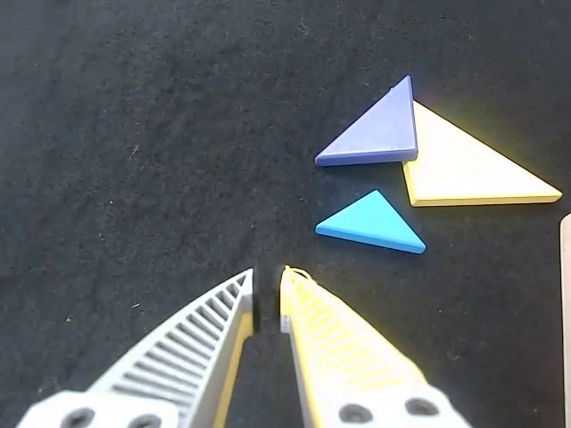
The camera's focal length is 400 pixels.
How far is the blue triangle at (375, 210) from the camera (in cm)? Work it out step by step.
Actual span ≈ 2.5 cm
Endpoints: (369, 243), (379, 192)
Span in pixels = √((379 − 369)² + (243 − 192)²) = 52 px
Distance = focal length × actual span / span in pixels = 400 × 2.5 / 52 = 19.2 cm
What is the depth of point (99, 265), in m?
0.182
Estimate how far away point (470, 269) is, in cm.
18.0
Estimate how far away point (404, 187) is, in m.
0.199
